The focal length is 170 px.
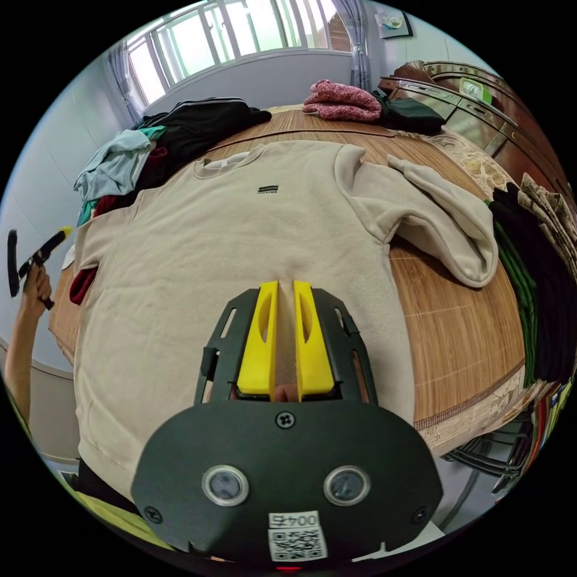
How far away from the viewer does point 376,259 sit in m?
0.177

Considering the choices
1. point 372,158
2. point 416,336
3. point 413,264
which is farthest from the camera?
point 372,158

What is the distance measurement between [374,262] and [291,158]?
0.337m

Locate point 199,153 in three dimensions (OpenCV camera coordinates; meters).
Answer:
(-0.386, -0.613, 0.525)

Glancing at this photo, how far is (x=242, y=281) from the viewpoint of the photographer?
0.211m

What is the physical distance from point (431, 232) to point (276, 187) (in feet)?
0.892

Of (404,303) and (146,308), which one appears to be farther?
(146,308)

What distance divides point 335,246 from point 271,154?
0.348 metres

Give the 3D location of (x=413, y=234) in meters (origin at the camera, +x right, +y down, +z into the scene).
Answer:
(0.176, -0.081, 0.186)

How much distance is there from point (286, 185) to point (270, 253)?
166 millimetres

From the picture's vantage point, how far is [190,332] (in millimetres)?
192

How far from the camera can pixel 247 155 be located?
368 millimetres

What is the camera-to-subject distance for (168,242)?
0.891 ft

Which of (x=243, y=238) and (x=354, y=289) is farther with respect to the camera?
(x=243, y=238)

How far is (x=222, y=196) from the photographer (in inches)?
12.10

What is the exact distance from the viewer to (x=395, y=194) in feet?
0.818

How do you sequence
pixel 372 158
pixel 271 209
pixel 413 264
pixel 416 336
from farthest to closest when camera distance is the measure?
pixel 372 158 > pixel 271 209 > pixel 413 264 > pixel 416 336

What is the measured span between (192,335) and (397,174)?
0.506m

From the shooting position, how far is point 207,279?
0.731ft

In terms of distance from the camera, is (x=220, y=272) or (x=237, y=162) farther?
(x=237, y=162)

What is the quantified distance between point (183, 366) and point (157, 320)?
90 mm

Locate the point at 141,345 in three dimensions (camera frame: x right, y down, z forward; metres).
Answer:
(-0.226, 0.082, 0.193)

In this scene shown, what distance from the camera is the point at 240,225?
0.255 meters
